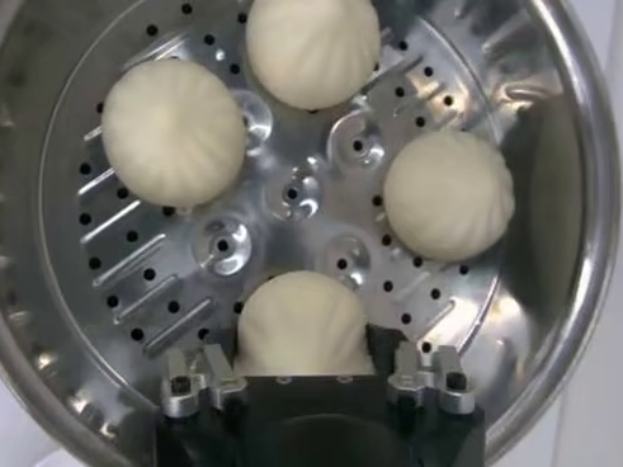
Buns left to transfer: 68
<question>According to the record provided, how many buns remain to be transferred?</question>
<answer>68 buns</answer>
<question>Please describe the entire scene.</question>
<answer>A round, shiny metal steamer with a perforated base is viewed from above, and four white, pleated buns are spaced apart inside it. A black gripper with metallic parts extends into view from the bottom edge, in front of the nearest bun. The surface around the steamer appears pale.</answer>
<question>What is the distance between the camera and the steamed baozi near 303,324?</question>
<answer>Approximately 22.7cm</answer>
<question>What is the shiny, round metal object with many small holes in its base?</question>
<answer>It is a metal steamer tray.</answer>
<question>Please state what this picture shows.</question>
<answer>The picture shows four pale buns resting in a round, perforated metal steamer, with a black gripper at the lower edge.</answer>
